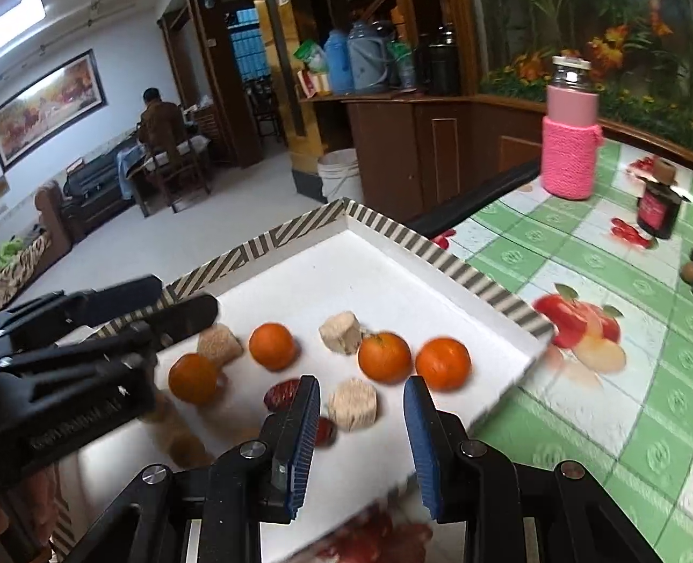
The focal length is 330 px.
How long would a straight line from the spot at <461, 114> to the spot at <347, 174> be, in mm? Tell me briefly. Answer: About 753 millimetres, straight-line.
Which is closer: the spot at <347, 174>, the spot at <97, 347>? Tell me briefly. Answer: It's the spot at <97, 347>.
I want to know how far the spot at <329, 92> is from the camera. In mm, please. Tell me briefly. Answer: 1588 millimetres from the camera.
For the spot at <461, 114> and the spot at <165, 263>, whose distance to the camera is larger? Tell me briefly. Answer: The spot at <165, 263> lies farther out.
